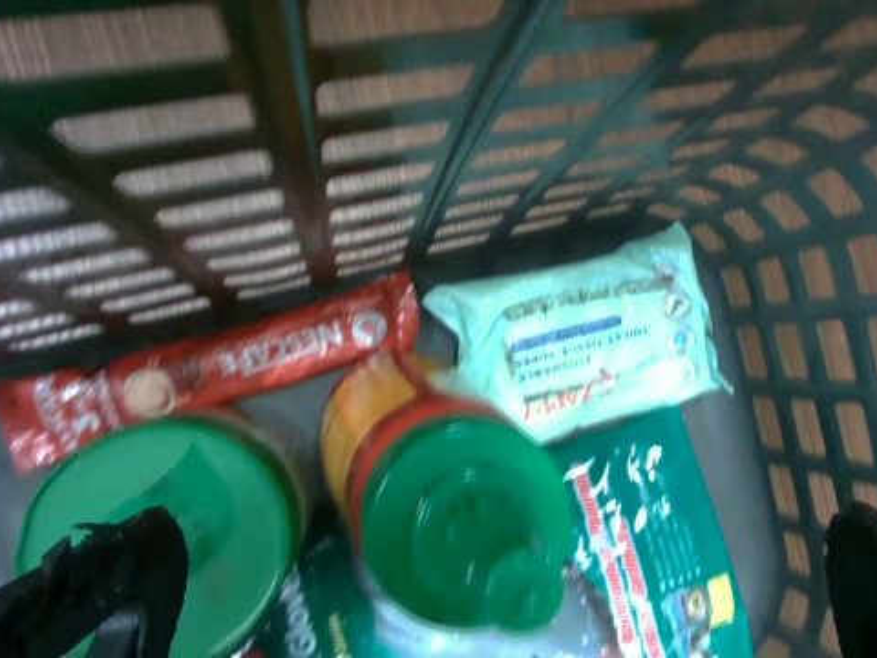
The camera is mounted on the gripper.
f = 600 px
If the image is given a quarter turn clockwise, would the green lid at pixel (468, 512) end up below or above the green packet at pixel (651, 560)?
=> above
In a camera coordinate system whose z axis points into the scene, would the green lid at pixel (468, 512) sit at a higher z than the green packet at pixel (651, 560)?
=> no
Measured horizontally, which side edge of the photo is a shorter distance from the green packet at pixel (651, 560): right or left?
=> right
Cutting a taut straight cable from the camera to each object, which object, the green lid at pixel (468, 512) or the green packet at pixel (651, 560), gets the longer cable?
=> the green packet
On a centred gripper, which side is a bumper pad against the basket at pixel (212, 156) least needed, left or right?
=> right
